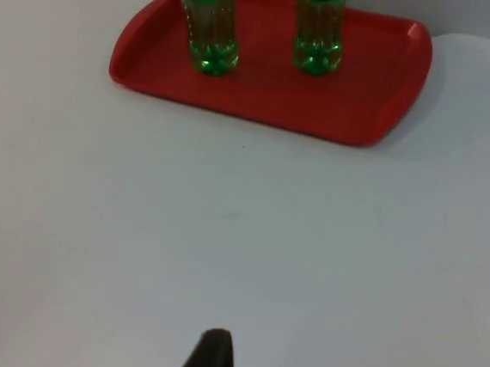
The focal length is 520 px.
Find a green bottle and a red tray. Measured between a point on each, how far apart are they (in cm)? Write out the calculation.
Green bottle: at (320, 17), depth ≈ 60.7 cm
Red tray: at (351, 107), depth ≈ 61.2 cm
Offset across the image ≈ 10.8 cm
Depth offset = 61.2 − 60.7 = 0.5 cm
Straight-line distance = √(offset across the image² + depth offset²) = √(10.8² + 0.5²) = 10.8 cm
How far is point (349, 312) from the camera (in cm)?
44.0
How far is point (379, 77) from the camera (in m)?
0.646
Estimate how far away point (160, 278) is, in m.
0.469
